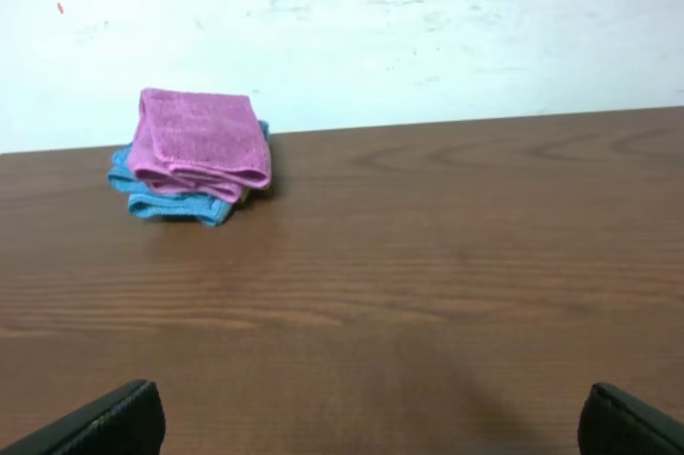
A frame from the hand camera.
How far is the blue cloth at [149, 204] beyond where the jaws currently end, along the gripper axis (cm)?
The blue cloth at [149, 204]: 33.7 cm.
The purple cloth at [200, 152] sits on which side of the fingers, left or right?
Pretty sure it's left.
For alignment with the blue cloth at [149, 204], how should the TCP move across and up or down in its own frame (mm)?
The gripper should go 208 mm to the left and 84 mm down.
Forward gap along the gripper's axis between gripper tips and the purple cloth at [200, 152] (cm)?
The purple cloth at [200, 152]: 34.2 cm.
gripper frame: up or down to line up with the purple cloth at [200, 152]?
Move down.
